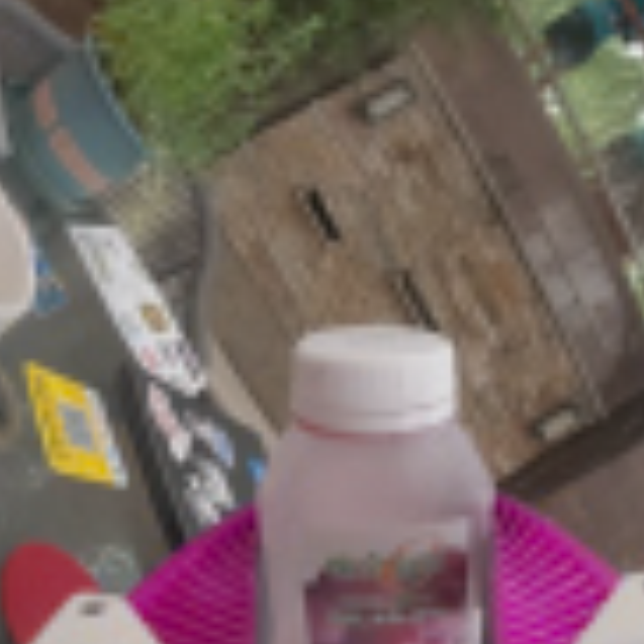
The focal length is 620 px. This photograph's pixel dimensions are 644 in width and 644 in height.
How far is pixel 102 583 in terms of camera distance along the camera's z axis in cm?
33.8

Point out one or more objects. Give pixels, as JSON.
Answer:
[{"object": "brick building", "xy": [463, 215]}]

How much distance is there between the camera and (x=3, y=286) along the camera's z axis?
0.849 ft

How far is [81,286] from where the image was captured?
0.546 metres

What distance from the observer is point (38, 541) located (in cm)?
30.7

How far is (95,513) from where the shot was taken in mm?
380

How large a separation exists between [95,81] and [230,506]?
0.397 m

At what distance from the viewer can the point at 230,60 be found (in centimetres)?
54.4

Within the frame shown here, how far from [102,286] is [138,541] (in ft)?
0.917

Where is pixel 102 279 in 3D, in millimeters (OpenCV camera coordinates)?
(-224, -39, 602)

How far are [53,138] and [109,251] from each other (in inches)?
6.44

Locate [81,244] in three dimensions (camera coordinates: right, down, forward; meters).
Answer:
(-0.244, -0.074, 0.588)

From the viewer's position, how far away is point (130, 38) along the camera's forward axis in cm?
50.8

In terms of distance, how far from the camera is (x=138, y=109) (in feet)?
1.736
